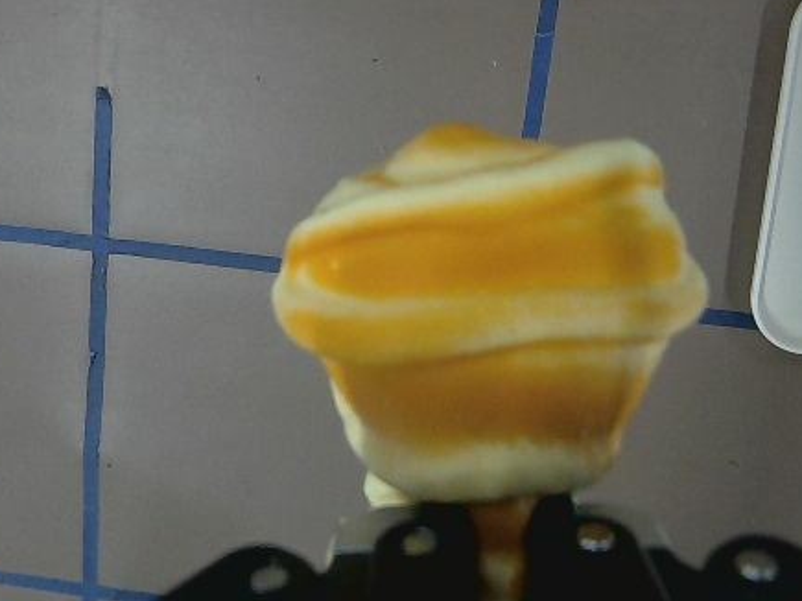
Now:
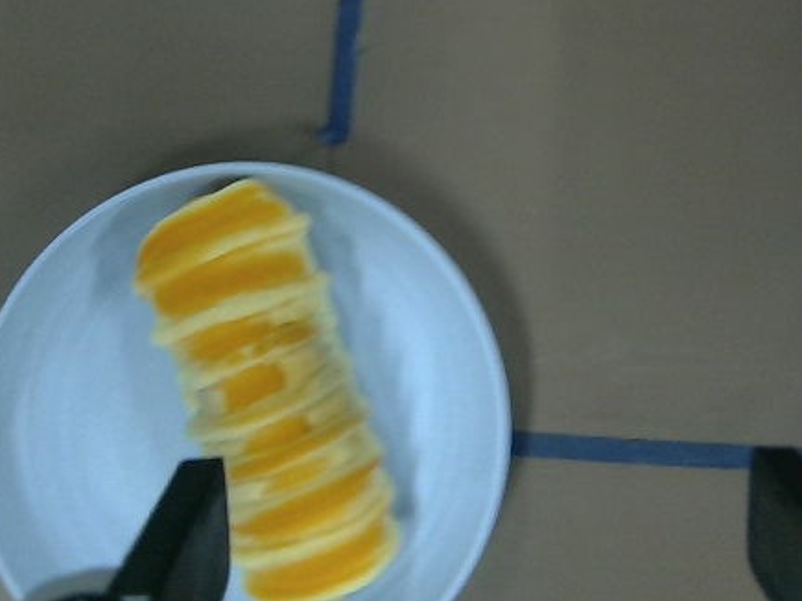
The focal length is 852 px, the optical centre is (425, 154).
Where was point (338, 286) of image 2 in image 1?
out of view
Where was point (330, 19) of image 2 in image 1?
out of view
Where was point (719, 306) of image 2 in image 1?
out of view
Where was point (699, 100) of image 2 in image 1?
out of view
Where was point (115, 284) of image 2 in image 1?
out of view
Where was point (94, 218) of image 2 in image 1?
out of view
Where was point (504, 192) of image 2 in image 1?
out of view
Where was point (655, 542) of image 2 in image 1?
out of view
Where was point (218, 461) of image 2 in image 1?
on the gripper
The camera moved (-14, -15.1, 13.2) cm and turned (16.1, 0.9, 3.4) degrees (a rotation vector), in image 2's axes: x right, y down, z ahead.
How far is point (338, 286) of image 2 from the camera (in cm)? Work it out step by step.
In image 1: out of view, so can't triangulate
Depth: about 34.7 cm
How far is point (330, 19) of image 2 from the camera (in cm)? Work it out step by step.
In image 1: out of view, so can't triangulate
Depth: about 35.7 cm
